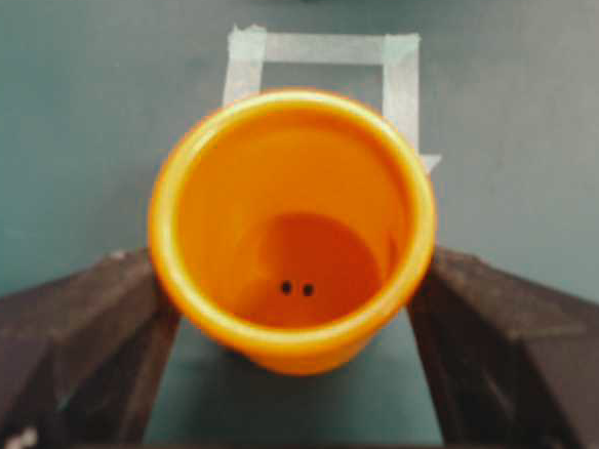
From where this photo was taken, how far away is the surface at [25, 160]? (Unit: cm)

It's roughly 20.0 centimeters from the lens.

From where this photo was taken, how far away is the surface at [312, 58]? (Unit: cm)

It's roughly 21.5 centimeters from the lens.

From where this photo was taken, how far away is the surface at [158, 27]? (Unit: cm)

It's roughly 22.3 centimeters from the lens.

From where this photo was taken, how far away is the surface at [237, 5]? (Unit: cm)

It's roughly 22.6 centimeters from the lens.

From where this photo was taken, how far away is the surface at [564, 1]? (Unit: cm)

It's roughly 22.4 centimeters from the lens.

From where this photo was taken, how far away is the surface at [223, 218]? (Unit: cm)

It's roughly 14.9 centimeters from the lens.

